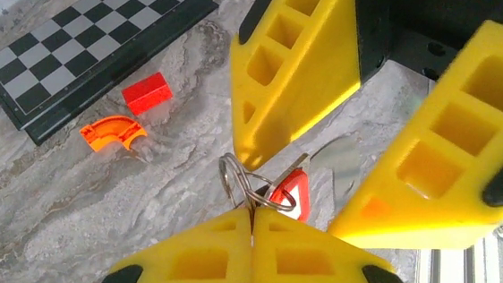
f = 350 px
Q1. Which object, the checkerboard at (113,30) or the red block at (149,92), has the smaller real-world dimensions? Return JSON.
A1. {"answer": "red block"}

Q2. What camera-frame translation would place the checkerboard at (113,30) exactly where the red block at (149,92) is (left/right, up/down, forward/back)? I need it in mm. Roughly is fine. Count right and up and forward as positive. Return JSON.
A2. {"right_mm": 76, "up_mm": -99, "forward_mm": -70}

